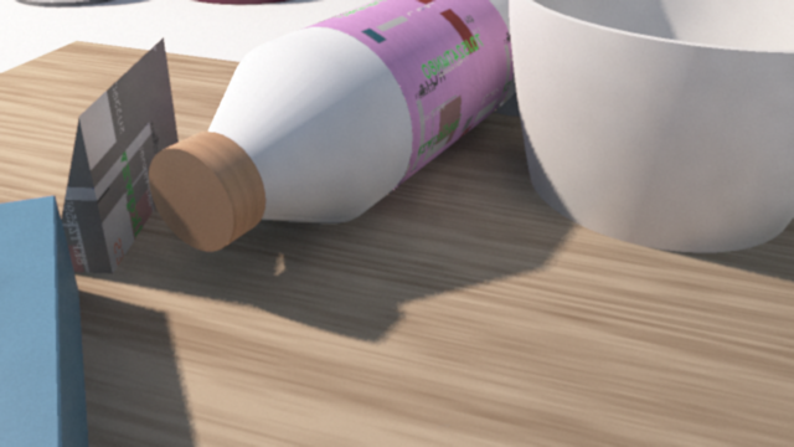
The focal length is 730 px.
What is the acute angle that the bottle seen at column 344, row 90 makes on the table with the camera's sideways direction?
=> 59°.
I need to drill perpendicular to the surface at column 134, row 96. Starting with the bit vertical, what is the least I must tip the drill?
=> 90°.
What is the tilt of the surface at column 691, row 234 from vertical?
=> 15°.
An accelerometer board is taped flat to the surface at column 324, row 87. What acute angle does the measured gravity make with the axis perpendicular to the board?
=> 42°.
